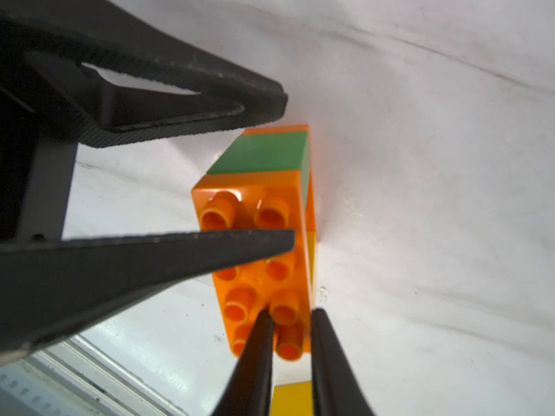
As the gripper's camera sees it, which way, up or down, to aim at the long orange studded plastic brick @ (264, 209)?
It's up.
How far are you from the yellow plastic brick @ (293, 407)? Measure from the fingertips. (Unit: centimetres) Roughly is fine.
About 14 centimeters straight-line.
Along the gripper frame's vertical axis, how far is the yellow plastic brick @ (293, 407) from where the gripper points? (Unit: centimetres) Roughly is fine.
It's 13 centimeters down in the gripper's frame.
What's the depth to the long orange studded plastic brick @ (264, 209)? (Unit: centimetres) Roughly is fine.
8 centimeters or so.
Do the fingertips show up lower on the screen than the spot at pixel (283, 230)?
Yes.
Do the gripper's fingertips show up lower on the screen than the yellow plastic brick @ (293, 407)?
No.
